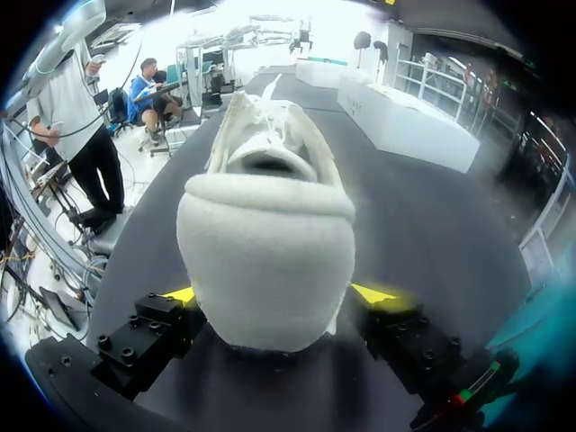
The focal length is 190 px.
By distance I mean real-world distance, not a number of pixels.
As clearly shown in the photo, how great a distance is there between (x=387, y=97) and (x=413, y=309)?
327 millimetres

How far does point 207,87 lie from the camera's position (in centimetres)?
290.2

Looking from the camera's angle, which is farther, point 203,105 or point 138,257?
point 203,105

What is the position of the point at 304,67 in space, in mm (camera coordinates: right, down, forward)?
(124, -835, 810)

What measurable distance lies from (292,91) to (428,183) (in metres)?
0.628

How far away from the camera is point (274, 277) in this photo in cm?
5.1

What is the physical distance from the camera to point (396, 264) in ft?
0.494

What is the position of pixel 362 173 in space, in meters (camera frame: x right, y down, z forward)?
(0.112, -0.062, 0.245)

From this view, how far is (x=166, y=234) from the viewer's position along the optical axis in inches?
6.61

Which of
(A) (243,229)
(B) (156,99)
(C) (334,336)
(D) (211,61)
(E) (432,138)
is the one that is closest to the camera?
(A) (243,229)

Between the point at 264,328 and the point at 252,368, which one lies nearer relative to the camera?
the point at 264,328

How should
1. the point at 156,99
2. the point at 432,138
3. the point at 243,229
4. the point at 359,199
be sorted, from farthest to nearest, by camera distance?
the point at 156,99
the point at 432,138
the point at 359,199
the point at 243,229

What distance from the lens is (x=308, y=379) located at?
0.091m

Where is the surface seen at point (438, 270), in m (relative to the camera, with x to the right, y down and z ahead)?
(0.163, 0.055, 0.142)

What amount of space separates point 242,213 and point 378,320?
7.1 centimetres

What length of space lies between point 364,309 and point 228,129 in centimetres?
11.8

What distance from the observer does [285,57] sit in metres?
2.743

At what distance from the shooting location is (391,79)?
294.7 cm

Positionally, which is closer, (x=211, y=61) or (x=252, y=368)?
(x=252, y=368)

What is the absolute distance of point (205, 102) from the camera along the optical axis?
1.886 metres

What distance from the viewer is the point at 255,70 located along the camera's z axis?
2938mm

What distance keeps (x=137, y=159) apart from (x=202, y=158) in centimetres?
236.7

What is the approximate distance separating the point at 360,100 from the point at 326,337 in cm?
45.6
